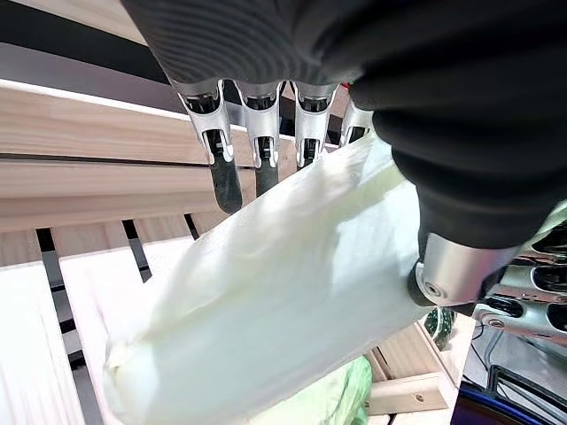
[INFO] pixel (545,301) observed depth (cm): 12.7
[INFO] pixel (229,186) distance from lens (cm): 14.7
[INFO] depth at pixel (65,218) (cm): 34.2
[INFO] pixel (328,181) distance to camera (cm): 11.9
